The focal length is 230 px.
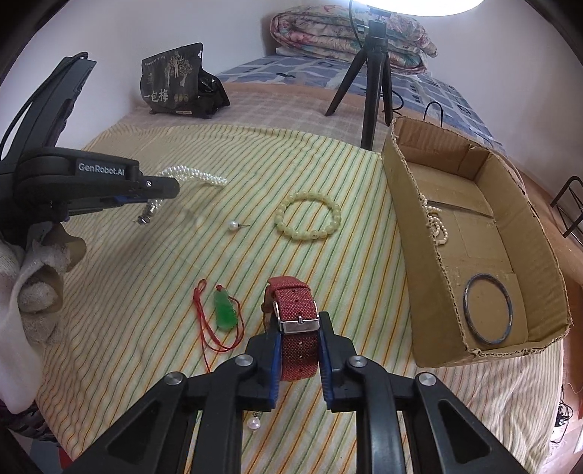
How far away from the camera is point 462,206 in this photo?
22.0 cm

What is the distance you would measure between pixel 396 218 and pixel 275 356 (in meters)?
0.185

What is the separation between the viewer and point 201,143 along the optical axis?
29.8cm

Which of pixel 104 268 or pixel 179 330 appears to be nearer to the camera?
pixel 179 330

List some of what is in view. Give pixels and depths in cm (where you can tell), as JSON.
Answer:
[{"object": "cardboard box", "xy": [414, 220], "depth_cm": 15.5}, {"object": "metal bangle", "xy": [488, 314]}, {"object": "pale bead bracelet", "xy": [309, 219]}, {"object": "pearl strand", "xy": [436, 224]}, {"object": "red woven watch strap", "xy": [296, 325], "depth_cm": 9.9}]

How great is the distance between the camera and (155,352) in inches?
5.39

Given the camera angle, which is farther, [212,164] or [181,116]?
[181,116]

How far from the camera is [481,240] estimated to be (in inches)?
7.62

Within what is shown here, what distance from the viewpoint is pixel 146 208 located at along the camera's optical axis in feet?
0.544

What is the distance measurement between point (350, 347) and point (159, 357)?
0.142 m

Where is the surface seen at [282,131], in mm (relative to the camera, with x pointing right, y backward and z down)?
(-13, -303, -150)

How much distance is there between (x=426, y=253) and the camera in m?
0.131

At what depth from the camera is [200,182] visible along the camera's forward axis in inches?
9.63

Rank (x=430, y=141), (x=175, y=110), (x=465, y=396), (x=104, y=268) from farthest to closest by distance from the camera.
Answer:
(x=175, y=110)
(x=430, y=141)
(x=104, y=268)
(x=465, y=396)

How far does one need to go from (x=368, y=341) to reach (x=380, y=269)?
61 millimetres

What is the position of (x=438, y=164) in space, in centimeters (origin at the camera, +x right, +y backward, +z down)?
(20.1, -26.0, -10.5)

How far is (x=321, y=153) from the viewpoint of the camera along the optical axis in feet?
0.899

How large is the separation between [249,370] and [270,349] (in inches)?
0.61
